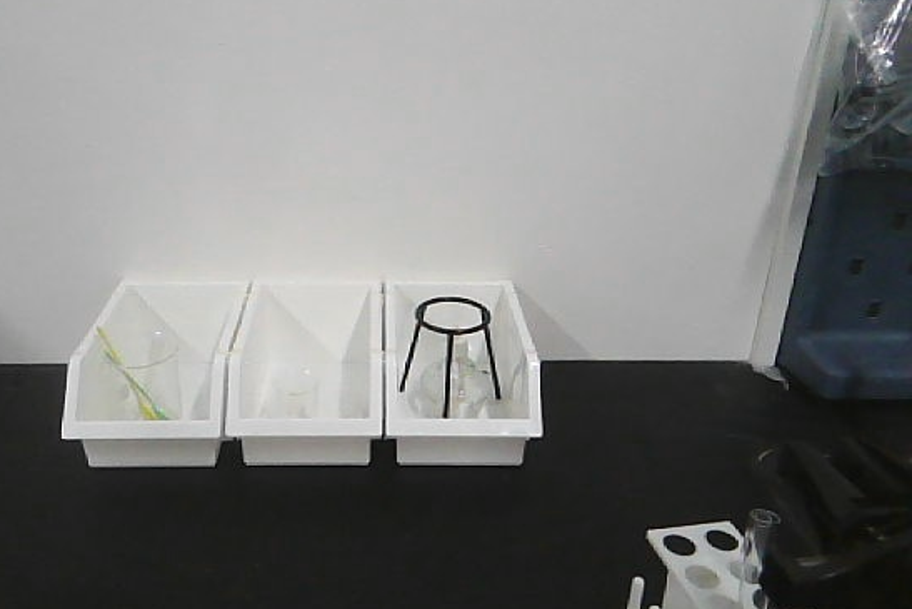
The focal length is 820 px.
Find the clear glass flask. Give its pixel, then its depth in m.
(471, 399), 0.911 m
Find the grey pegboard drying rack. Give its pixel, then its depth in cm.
(847, 331), 98.5 cm
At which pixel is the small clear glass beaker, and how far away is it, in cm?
(297, 384), 96.9 cm
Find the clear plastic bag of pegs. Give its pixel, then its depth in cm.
(871, 129), 82.2 cm
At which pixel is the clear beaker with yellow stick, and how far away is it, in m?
(150, 374), 0.985 m
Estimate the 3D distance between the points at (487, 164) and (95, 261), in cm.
47.8
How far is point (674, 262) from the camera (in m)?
0.988
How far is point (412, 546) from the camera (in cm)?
75.3
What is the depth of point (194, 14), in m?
0.866
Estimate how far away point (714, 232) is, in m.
0.977
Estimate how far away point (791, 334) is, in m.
0.991
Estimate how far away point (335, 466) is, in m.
0.839
